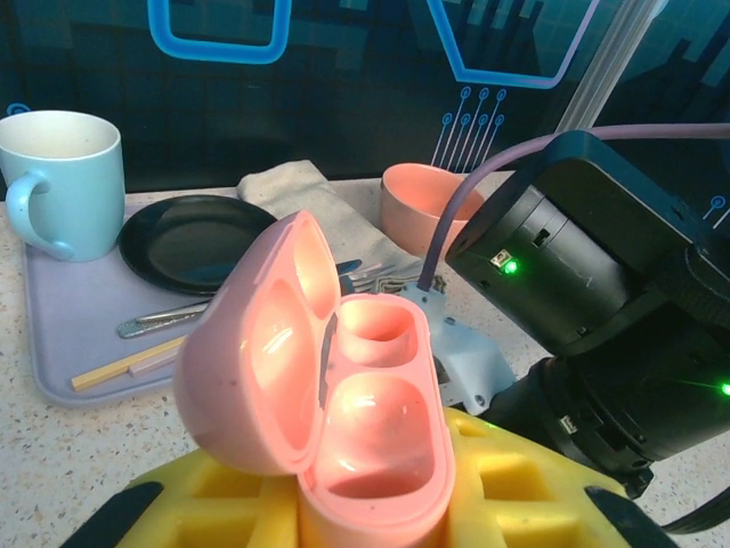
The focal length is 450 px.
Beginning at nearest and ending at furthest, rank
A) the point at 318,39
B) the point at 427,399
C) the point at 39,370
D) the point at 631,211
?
1. the point at 427,399
2. the point at 631,211
3. the point at 39,370
4. the point at 318,39

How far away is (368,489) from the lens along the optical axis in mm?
65

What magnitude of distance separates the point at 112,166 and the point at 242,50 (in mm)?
189

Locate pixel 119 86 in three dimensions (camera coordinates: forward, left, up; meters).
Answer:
(0.412, 0.231, 0.175)

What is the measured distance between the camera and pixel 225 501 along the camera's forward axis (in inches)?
2.48

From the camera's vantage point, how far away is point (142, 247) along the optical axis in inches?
15.24

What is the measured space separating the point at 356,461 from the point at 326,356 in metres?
0.02

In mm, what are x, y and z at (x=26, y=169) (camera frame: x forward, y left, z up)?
(305, 235, 72)

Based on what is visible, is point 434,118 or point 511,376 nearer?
point 511,376

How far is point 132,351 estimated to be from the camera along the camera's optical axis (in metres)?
0.32

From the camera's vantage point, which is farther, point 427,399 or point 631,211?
point 631,211

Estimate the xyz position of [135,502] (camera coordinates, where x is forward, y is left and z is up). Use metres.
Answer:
(0.062, 0.033, -0.033)

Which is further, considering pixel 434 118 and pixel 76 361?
pixel 434 118

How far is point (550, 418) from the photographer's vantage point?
0.615 ft

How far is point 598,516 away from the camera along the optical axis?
0.06 m

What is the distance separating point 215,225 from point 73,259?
125 millimetres

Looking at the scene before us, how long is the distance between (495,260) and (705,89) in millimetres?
679

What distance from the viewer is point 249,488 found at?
0.07 metres

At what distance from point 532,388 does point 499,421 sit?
0.02 metres

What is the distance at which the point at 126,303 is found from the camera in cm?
35.7

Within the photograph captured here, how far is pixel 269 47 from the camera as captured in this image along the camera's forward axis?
18.01 inches

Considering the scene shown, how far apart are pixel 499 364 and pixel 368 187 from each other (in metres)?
0.40

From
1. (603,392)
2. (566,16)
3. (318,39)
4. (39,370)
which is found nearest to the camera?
(603,392)
